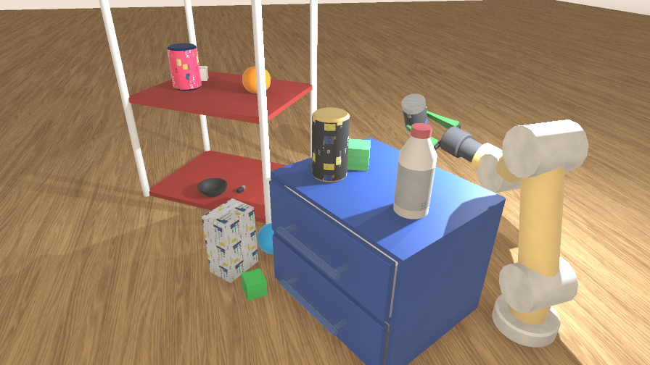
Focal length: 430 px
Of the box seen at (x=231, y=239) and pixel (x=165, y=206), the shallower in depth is the box seen at (x=231, y=239).
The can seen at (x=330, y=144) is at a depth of 28.9in.
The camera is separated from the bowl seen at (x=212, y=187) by 48.3in.
